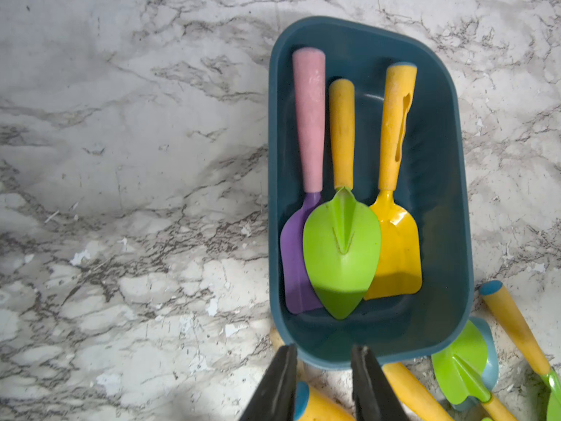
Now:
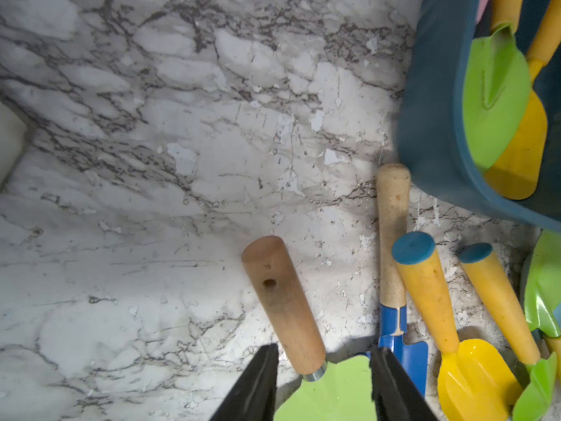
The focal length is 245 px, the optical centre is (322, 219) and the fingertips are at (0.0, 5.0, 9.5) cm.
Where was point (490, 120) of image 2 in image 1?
[350, 260]
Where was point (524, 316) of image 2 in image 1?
[439, 399]
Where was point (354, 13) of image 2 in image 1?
[226, 215]
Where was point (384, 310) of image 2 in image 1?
out of view
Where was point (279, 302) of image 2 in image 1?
out of view
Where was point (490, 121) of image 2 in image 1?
[351, 260]
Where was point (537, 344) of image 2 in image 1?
out of view
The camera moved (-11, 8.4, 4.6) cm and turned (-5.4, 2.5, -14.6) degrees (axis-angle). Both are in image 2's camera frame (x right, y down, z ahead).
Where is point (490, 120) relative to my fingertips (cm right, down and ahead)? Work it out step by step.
In image 1: (350, 260)
Lens distortion: small
Corrected for the turn = (350, 260) rotated by (5.4, -2.5, 14.6) degrees = (331, 241)
Shift in x = 331 - 490 = -159 px
Pixels from centre = 331 - 322 = 9 px
Depth = (focal length · move right - pixels from centre · move ahead) / shift = (245 · (-11) - 9 · 4.6) / (-159) = (-2695 - 41.4) / (-159) = -2736.4 / (-159) = 17.2 cm
Right of the camera ≈ 11.8 cm
Down from the camera ≈ -6.5 cm
From the fingertips = (right, down, depth) - fingertips = (11.8, -6.5, 17.2) - (0.0, 5.0, 9.5) = (11.8, -11.5, 7.7) cm
If I closed now, would that point be between the fingertips? no
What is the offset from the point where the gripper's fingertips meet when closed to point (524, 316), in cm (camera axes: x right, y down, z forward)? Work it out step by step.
In image 1: (439, 399)
Lens distortion: small
Corrected for the turn = (439, 399) rotated by (5.4, -2.5, 14.6) degrees = (377, 383)
Shift in x = 377 - 524 = -147 px
Pixels from centre = 377 - 322 = 55 px
Depth = (focal length · move right - pixels from centre · move ahead) / shift = (245 · (-11) - 55 · 4.6) / (-147) = (-2695 - 253) / (-147) = -2948 / (-147) = 20.1 cm
Right of the camera ≈ 16.6 cm
Down from the camera ≈ 7.4 cm
From the fingertips = (right, down, depth) - fingertips = (16.6, 7.4, 20.1) - (0.0, 5.0, 9.5) = (16.6, 2.4, 10.6) cm
If I closed now, would that point be between the fingertips? no
